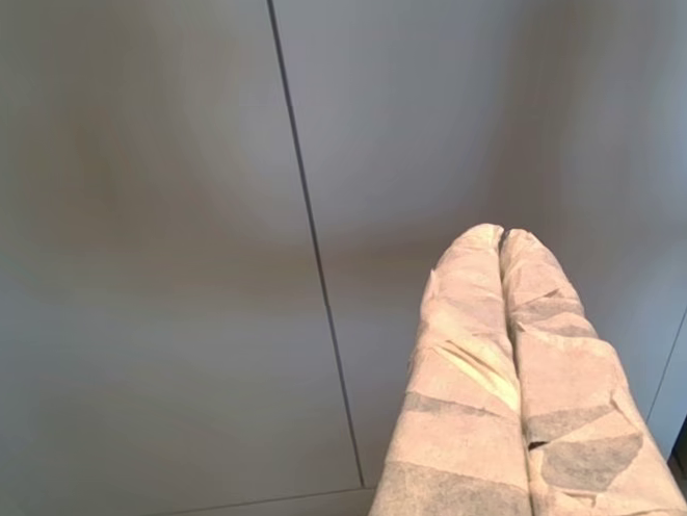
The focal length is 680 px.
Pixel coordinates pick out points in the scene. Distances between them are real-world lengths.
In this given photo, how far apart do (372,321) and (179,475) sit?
377 mm

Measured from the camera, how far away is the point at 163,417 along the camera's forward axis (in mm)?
844

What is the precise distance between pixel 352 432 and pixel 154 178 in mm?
458

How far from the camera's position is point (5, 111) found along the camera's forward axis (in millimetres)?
564

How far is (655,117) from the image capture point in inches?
23.84

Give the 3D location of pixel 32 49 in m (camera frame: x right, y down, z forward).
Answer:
(-0.223, -0.151, 0.532)

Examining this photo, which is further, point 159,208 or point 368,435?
point 368,435

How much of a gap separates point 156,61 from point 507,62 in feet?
0.917

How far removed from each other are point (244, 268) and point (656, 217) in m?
0.435

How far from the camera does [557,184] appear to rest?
65.2 cm

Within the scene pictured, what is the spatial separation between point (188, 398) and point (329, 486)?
293 mm

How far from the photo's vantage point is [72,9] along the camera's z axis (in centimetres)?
51.6

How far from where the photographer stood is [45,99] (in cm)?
56.0

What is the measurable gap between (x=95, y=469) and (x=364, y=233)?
1.648 feet

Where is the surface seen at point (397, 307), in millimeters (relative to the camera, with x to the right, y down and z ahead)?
(61, 55, 752)

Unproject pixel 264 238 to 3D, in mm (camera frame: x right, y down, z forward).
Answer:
(-74, -18, 670)

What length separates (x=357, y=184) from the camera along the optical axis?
63.6 cm

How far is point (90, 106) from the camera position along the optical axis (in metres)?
0.566

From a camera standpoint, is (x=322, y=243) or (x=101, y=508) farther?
(x=101, y=508)

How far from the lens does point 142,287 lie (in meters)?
0.700
